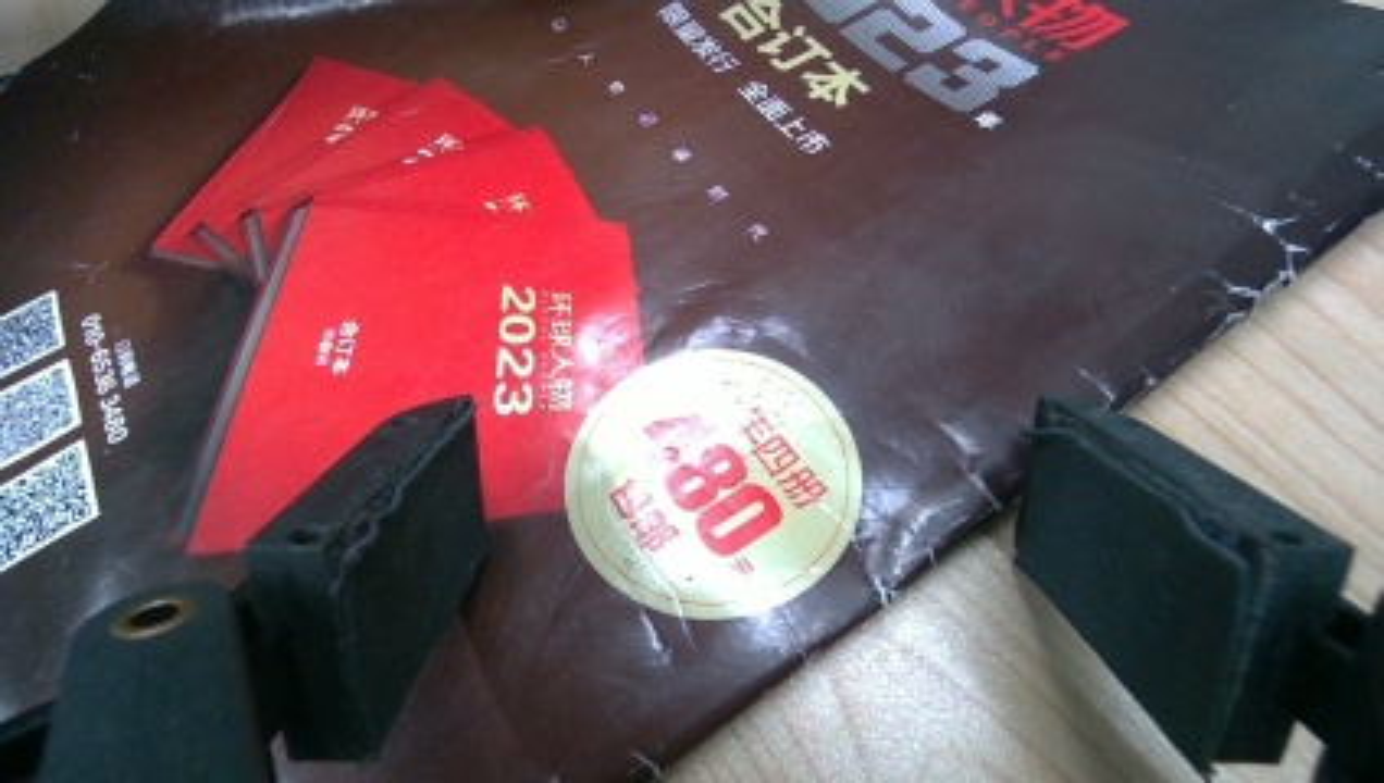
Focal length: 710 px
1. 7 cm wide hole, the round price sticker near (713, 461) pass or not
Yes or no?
yes
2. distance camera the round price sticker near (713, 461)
10.5 cm
